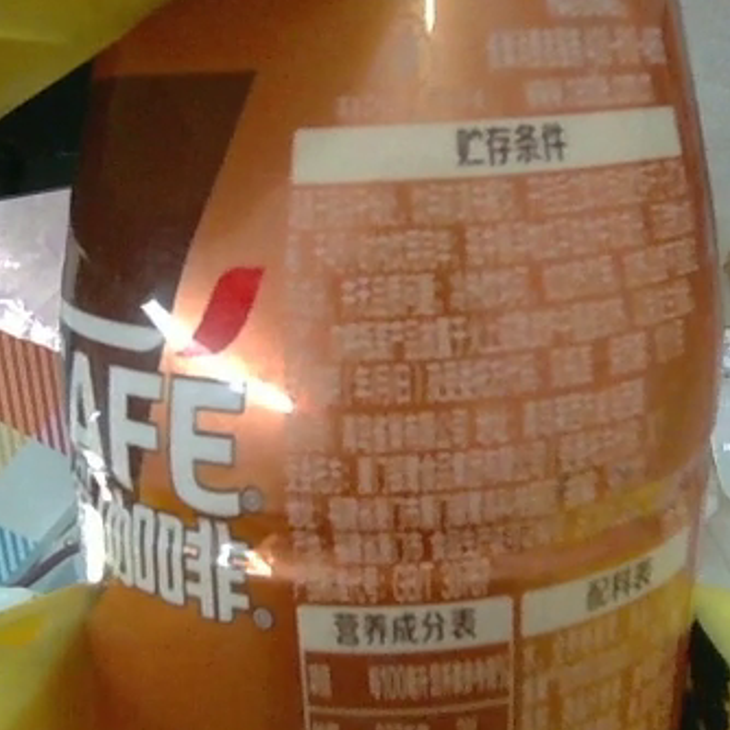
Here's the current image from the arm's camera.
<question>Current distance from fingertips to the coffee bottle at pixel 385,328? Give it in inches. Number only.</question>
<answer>1.8</answer>
